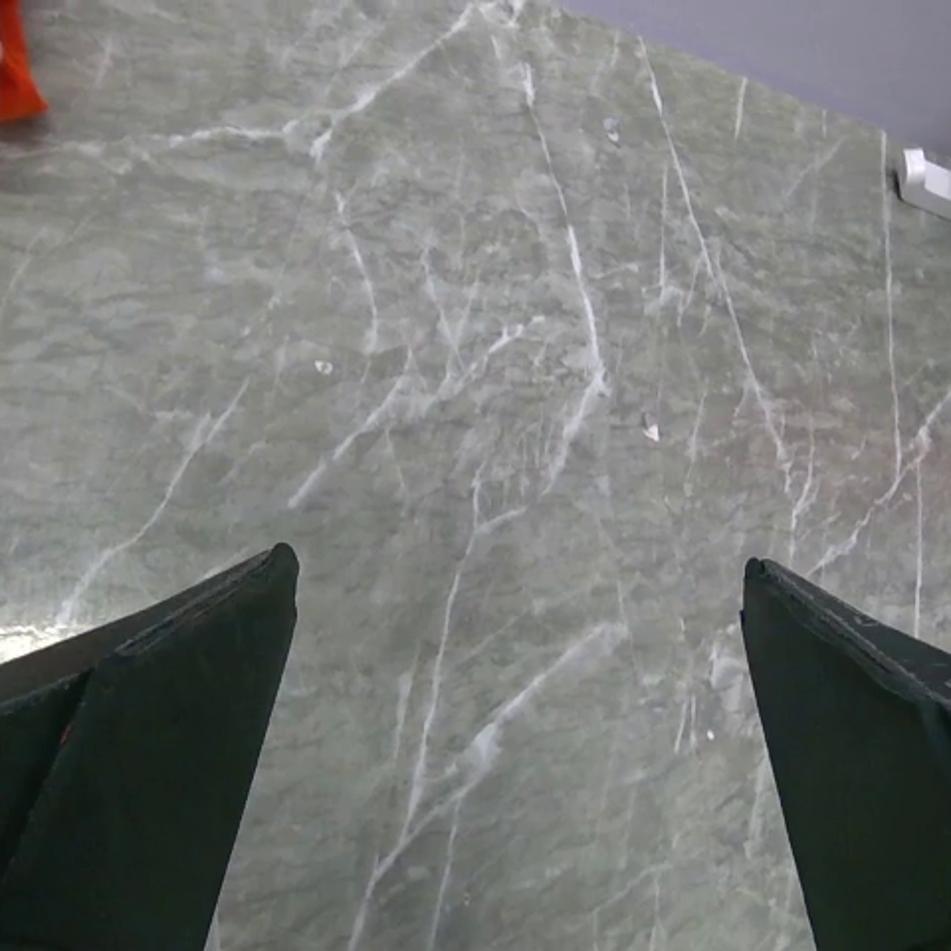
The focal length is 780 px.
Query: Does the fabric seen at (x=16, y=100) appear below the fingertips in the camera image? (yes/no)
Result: No.
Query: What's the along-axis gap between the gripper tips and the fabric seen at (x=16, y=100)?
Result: Roughly 22 cm ahead of the tips.
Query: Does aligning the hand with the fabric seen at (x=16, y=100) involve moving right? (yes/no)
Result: no
